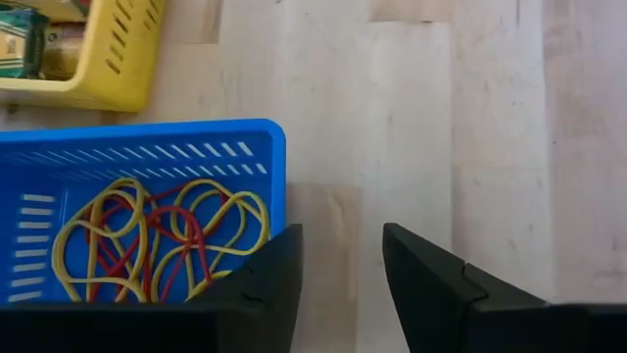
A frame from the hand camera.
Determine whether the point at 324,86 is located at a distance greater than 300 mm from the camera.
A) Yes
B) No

B) No

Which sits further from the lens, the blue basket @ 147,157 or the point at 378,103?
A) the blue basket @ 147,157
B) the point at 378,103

B) the point at 378,103

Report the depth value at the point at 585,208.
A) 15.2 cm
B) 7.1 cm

A) 15.2 cm

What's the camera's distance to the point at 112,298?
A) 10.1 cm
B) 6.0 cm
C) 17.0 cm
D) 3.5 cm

C) 17.0 cm

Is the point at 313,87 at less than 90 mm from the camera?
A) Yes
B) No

B) No

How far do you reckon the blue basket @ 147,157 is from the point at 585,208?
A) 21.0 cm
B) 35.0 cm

A) 21.0 cm

